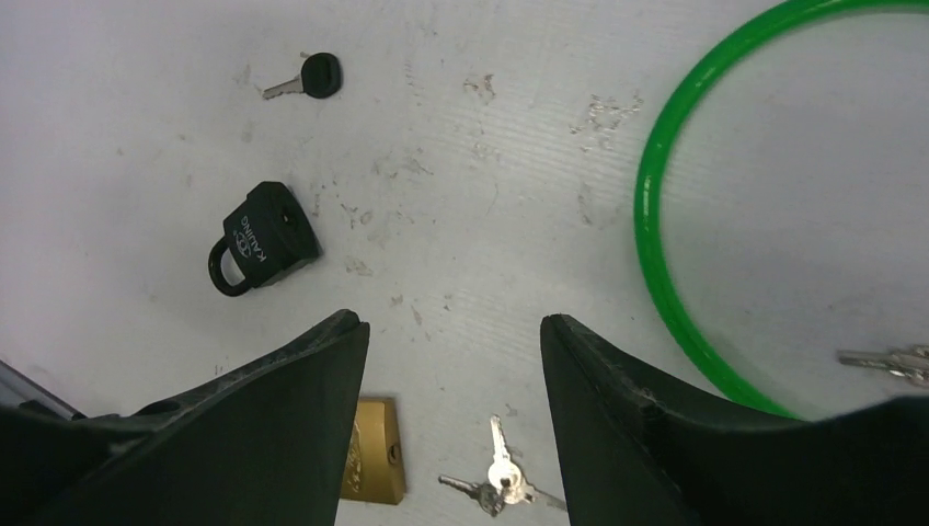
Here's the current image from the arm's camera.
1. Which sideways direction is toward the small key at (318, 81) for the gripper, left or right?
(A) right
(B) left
(B)
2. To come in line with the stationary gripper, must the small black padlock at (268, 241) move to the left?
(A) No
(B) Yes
(A)
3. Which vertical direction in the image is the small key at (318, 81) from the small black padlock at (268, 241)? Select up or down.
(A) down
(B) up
(B)
